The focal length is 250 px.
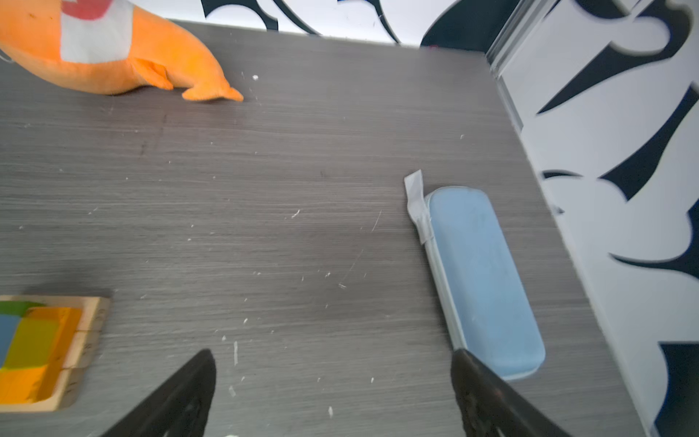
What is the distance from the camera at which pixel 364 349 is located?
0.229 meters

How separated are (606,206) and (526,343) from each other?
0.254 metres

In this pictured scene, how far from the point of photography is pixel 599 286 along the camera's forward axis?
32.6 centimetres

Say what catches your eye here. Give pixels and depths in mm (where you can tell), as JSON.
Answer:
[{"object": "orange plush fish", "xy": [113, 49], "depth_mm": 258}, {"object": "tower", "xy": [41, 351]}, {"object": "light-blue oblong case", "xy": [480, 276], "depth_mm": 229}]

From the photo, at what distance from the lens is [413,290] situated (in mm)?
258

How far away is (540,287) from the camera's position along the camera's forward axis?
0.281 meters

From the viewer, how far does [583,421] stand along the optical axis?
0.228m

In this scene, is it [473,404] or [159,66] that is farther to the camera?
[159,66]

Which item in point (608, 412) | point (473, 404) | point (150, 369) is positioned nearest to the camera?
point (473, 404)

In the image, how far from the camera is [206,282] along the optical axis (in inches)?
9.27

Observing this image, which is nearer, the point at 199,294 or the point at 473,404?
the point at 473,404

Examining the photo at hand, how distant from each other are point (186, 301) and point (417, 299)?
0.735 ft

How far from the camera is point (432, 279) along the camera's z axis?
265 millimetres

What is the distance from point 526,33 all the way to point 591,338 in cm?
45.4

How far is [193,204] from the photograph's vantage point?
265 millimetres

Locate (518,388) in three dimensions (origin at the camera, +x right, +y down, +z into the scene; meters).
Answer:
(0.176, 0.150, 0.233)

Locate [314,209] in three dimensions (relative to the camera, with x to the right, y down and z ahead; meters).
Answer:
(-0.024, -0.011, 0.280)

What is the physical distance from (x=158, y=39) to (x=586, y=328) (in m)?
0.564
